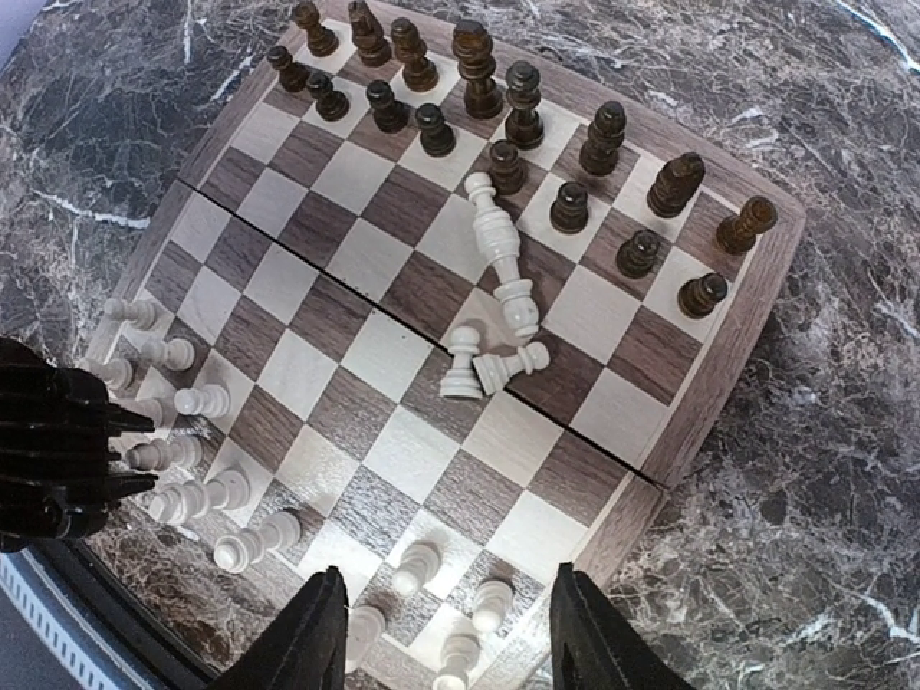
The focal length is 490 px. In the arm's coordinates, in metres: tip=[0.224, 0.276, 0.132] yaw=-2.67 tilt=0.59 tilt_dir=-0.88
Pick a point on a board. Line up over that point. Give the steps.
Board: at (308, 252)
Going straight down, the gripper lands at: (483, 508)
Error right in the picture: about -0.077 m
Error up in the picture: about 0.109 m
Picture right, in the arm's axes = (cos(yaw), sin(yaw)) = (cos(-2.67), sin(-2.67)) = (-0.891, -0.454)
Picture up, in the arm's axes = (-sin(yaw), cos(yaw)) = (0.454, -0.891)
Move = error right * picture right + error up * picture up = -0.077 * (-0.891, -0.454) + 0.109 * (0.454, -0.891) = (0.118, -0.062) m
Target = tip + move = (0.224, 0.276) + (0.118, -0.062) = (0.342, 0.214) m
Length of the move = sqrt(0.118^2 + (-0.062)^2) = 0.133 m
Already lined up (within 0.02 m)? 0.133 >= 0.02, so no
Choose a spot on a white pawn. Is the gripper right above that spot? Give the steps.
White pawn: at (240, 549)
Going straight down, the gripper lands at: (483, 508)
Error right in the picture: about -0.084 m
Error up in the picture: about -0.013 m
Picture right, in the arm's axes = (cos(yaw), sin(yaw)) = (cos(-2.67), sin(-2.67)) = (-0.891, -0.454)
Picture up, in the arm's axes = (-sin(yaw), cos(yaw)) = (0.454, -0.891)
Move = error right * picture right + error up * picture up = -0.084 * (-0.891, -0.454) + (-0.013) * (0.454, -0.891) = (0.069, 0.050) m
Target = tip + move = (0.224, 0.276) + (0.069, 0.050) = (0.293, 0.326) m
Length of the move = sqrt(0.069^2 + 0.050^2) = 0.085 m
Lined up (within 0.02 m)? 0.085 >= 0.02, so no
